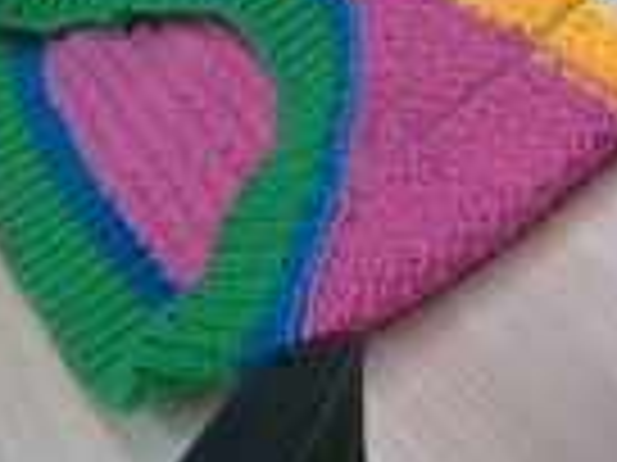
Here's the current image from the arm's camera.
Query: Between pixel (383, 65) and pixel (129, 11), what's closest to the camera?
Result: Pixel (383, 65)
Query: In this picture, how far from the camera is pixel (256, 274)? (in meters)
Result: 0.170 m
Query: Pixel (319, 292) or pixel (610, 446): which one is farther away from the camera?
Result: Pixel (319, 292)
Query: Tell me how far into the scene pixel (324, 423) sits, measured from the camera. (in meters)
Result: 0.084 m
Query: Work out how far pixel (201, 101) is from the camera's viewpoint. (in meters)
Result: 0.214 m
Query: How much is the distance from pixel (383, 65) to pixel (201, 101)? (in meters)
Result: 0.045 m
